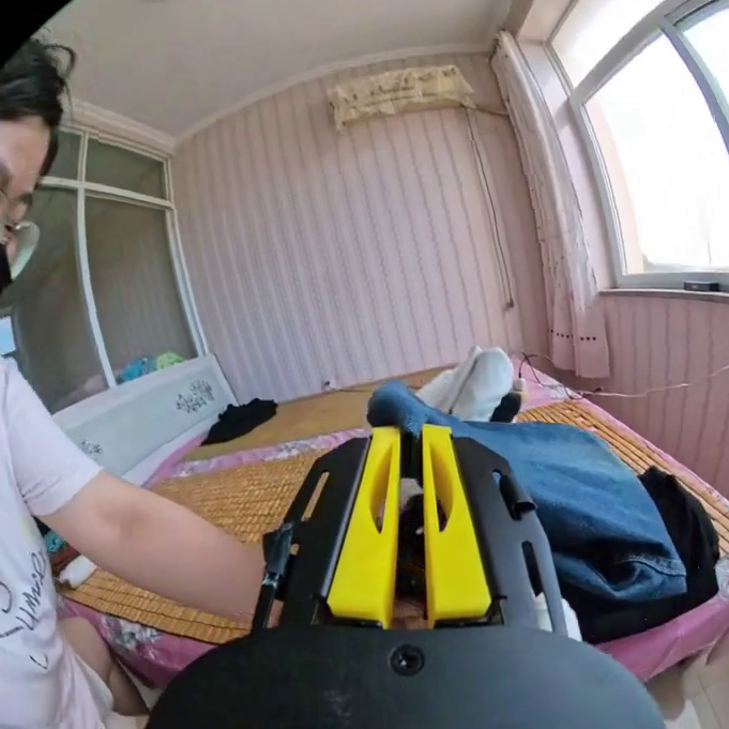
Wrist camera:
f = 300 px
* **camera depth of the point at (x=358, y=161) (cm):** 206.3
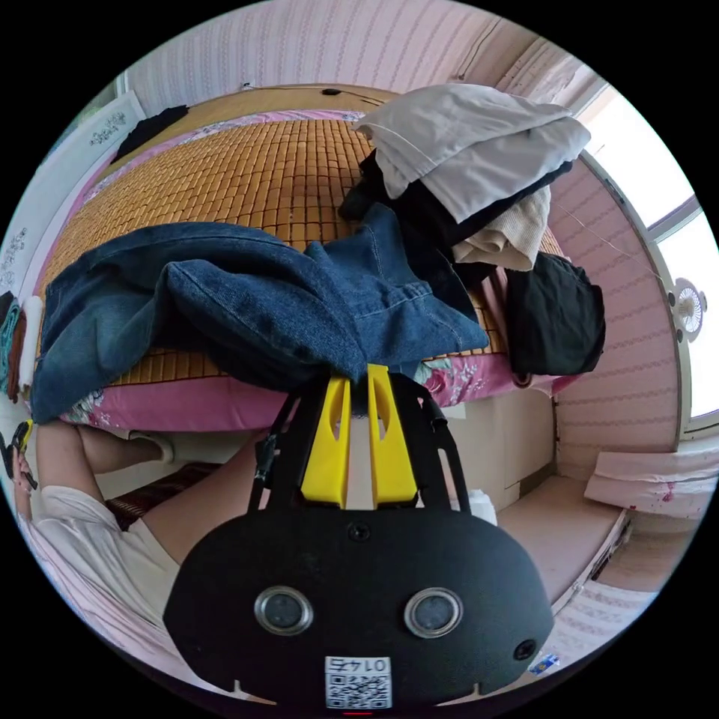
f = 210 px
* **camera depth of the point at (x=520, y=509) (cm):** 84.4
